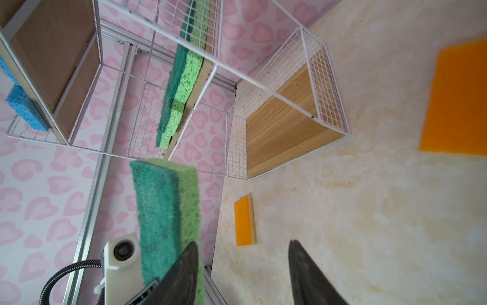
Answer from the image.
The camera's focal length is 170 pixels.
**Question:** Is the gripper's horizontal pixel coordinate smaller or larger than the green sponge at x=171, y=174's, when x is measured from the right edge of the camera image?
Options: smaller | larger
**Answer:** smaller

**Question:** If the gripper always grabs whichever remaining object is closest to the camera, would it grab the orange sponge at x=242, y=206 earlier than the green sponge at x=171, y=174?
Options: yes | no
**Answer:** no

